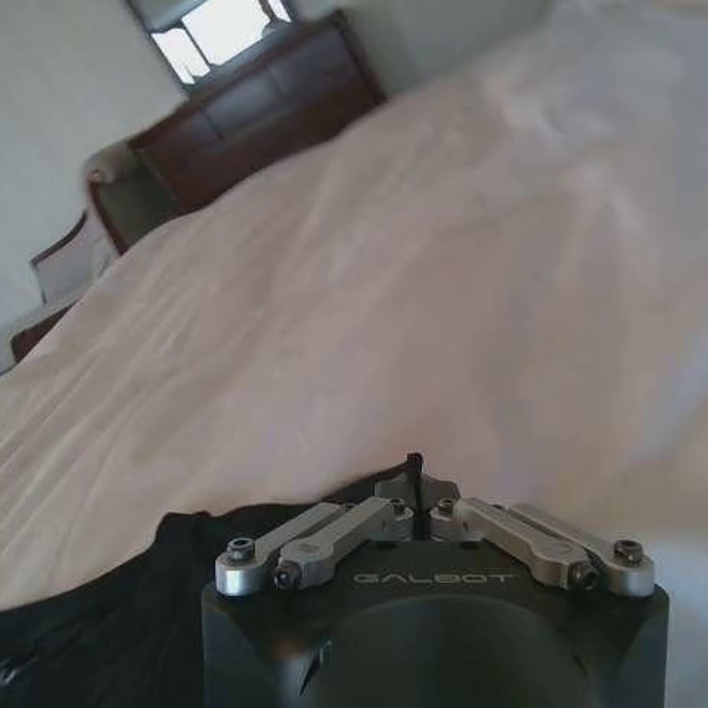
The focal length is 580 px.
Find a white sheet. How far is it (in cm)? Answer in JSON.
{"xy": [567, 276], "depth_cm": 33.8}
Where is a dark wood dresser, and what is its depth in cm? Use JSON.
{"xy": [301, 84], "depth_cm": 257.3}
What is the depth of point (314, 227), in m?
0.689
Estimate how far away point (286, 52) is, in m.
2.506
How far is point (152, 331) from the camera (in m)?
0.667
